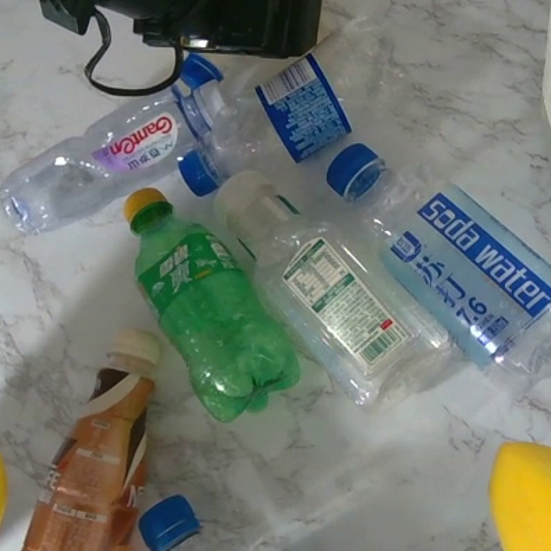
Operator: If only the left half of the picture were kept, would the brown-labelled bottle near (86,469) be cropped out? Answer in JSON.
Robot: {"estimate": "no"}
Operator: A lid slides in horizontally and hides the green bottle near (212,324) only after hiding the brown-labelled bottle near (86,469). From which side of the image does it enter: left or right? Answer in JSON.
Robot: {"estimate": "left"}
Operator: Trimming the image from the top edge downward, which of the green bottle near (212,324) or the brown-labelled bottle near (86,469) stays visible longer? Answer in JSON.
Robot: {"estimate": "the brown-labelled bottle"}
Operator: In standard image coordinates, where y grows downward, which of the brown-labelled bottle near (86,469) or the green bottle near (212,324) has the larger y value? Answer in JSON.
Robot: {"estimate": "the brown-labelled bottle"}
